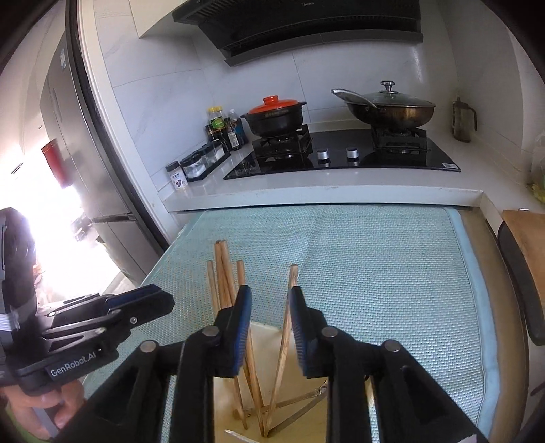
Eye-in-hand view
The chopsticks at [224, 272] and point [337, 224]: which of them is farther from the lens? Point [337, 224]
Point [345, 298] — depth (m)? 0.314 m
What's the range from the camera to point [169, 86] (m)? 0.663 m
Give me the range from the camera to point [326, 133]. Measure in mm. 810 mm
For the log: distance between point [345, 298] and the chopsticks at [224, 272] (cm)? 21.6 cm
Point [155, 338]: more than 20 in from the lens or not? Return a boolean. False
